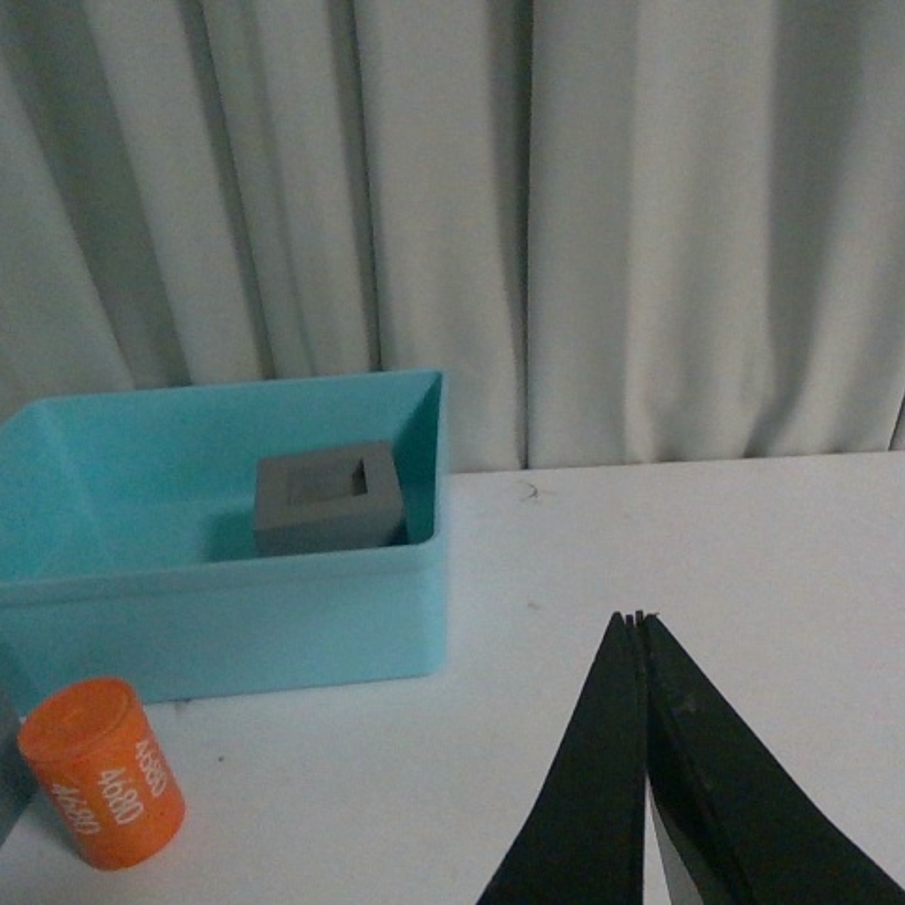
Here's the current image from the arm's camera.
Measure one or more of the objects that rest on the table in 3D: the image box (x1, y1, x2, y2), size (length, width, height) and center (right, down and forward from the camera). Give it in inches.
- orange cylinder: [19, 677, 185, 869], [1.7, 1.7, 3.3], [-6.2, 6.0, 14.3] in

